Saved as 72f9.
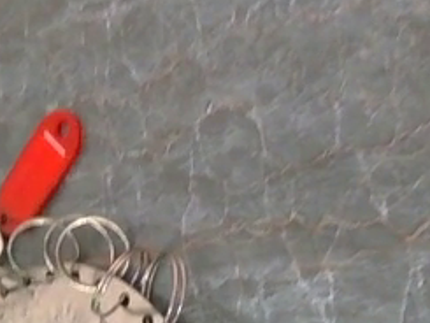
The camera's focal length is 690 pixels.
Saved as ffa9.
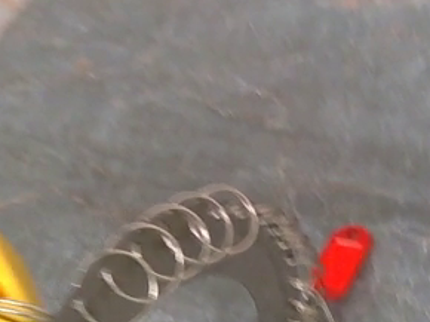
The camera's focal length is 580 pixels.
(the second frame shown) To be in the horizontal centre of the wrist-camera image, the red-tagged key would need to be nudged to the left.
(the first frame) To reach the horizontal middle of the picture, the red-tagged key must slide right.
